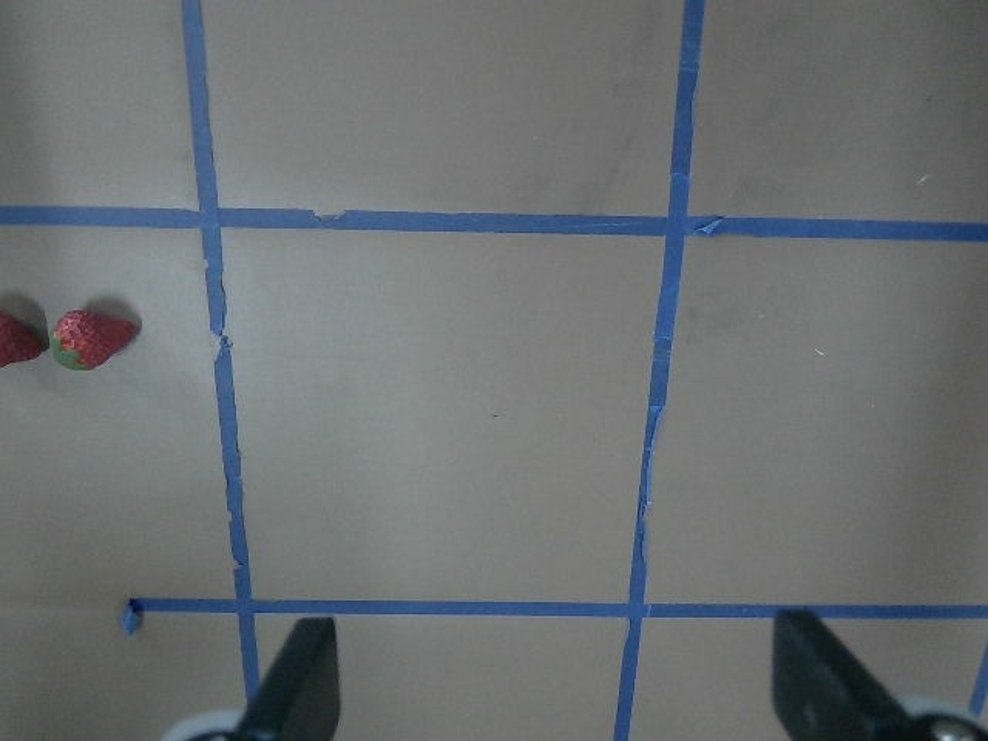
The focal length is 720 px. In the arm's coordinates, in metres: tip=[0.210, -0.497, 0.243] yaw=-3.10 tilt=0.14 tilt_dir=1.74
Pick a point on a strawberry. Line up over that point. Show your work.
Strawberry: pixel (87, 338)
Spot straight below the gripper: (513, 369)
Offset right in the image ≈ -0.217 m
Offset up in the image ≈ 0.028 m
Image right, in the arm's axes = (cos(yaw), sin(yaw)) = (cos(-3.10), sin(-3.10)) = (-0.999, -0.042)
Image up, in the arm's axes = (-sin(yaw), cos(yaw)) = (0.042, -0.999)
Move = offset right · image right + offset up · image up = -0.217 · (-0.999, -0.042) + 0.028 · (0.042, -0.999) = (0.218, -0.019) m
New position = tip + move = (0.210, -0.497) + (0.218, -0.019) = (0.428, -0.516) m
Length of the move = √(0.218² + (-0.019)²) = 0.219 m
Lined up before moving (within 0.02 m)? 0.219 ≥ 0.02, so no
